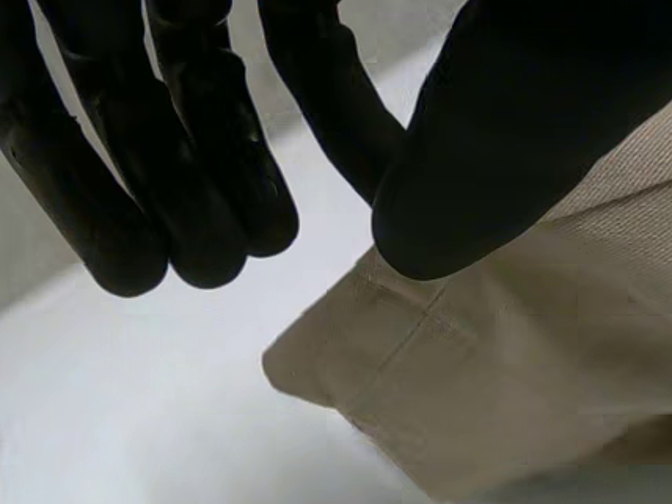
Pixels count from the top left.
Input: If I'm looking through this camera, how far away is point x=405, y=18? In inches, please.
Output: 32.0 in from the camera.
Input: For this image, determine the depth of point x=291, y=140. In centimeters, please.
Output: Roughly 74.7 cm from the viewpoint.
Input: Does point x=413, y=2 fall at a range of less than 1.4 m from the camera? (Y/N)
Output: Y
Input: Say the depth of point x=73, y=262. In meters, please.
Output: I'd say 0.639 m.
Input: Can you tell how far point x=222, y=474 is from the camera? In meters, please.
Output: The camera is 0.322 m from point x=222, y=474.
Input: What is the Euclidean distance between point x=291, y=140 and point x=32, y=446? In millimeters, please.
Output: Somewhere around 465 mm.
